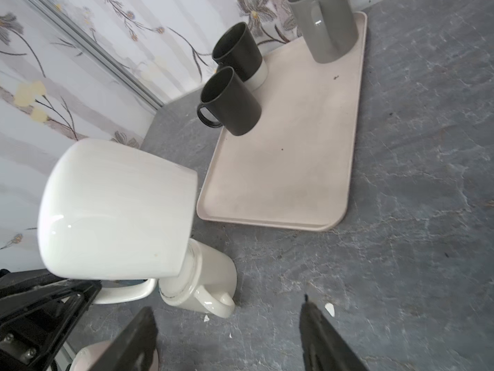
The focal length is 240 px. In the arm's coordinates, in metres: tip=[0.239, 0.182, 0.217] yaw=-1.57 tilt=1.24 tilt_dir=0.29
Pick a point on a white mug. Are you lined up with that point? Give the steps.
White mug: pixel (115, 219)
Where the gripper would land if lowered vertically: (366, 354)
Error right in the picture ≈ -0.070 m
Error up in the picture ≈ 0.058 m
Picture right, in the arm's axes = (cos(yaw), sin(yaw)) = (cos(-1.57), sin(-1.57)) = (0.001, -1.000)
Picture up, in the arm's axes = (-sin(yaw), cos(yaw)) = (1.000, 0.001)
Move = error right × picture right + error up × picture up = -0.070 × (0.001, -1.000) + 0.058 × (1.000, 0.001) = (0.058, 0.070) m
Goal = tip + move = (0.239, 0.182) + (0.058, 0.070) = (0.297, 0.252) m
Distance to move = √(0.058² + 0.070²) = 0.091 m
Lined up (within 0.02 m)? 0.091 ≥ 0.02, so no
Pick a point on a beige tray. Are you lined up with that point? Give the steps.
Beige tray: pixel (278, 172)
Where the gripper would land if lowered vertically: (366, 354)
Error right in the picture ≈ -0.048 m
Error up in the picture ≈ 0.227 m
Picture right, in the arm's axes = (cos(yaw), sin(yaw)) = (cos(-1.57), sin(-1.57)) = (0.001, -1.000)
Picture up, in the arm's axes = (-sin(yaw), cos(yaw)) = (1.000, 0.001)
Move = error right × picture right + error up × picture up = -0.048 × (0.001, -1.000) + 0.227 × (1.000, 0.001) = (0.227, 0.048) m
Goal = tip + move = (0.239, 0.182) + (0.227, 0.048) = (0.466, 0.230) m
Distance to move = √(0.227² + 0.048²) = 0.232 m
Lined up (within 0.02 m)? 0.232 ≥ 0.02, so no
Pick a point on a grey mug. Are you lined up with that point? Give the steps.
Grey mug: pixel (318, 1)
Where the gripper would land if lowered vertically: (366, 354)
Error right in the picture ≈ 0.098 m (as if seen from straight overhead; perspective puts the point's pixel left of the landing spot)
Error up in the picture ≈ 0.380 m
Picture right, in the arm's axes = (cos(yaw), sin(yaw)) = (cos(-1.57), sin(-1.57)) = (0.001, -1.000)
Picture up, in the arm's axes = (-sin(yaw), cos(yaw)) = (1.000, 0.001)
Move = error right × picture right + error up × picture up = 0.098 × (0.001, -1.000) + 0.380 × (1.000, 0.001) = (0.380, -0.098) m
Goal = tip + move = (0.239, 0.182) + (0.380, -0.098) = (0.619, 0.084) m
Distance to move = √(0.380² + (-0.098)²) = 0.392 m
Lined up (within 0.02 m)? 0.392 ≥ 0.02, so no
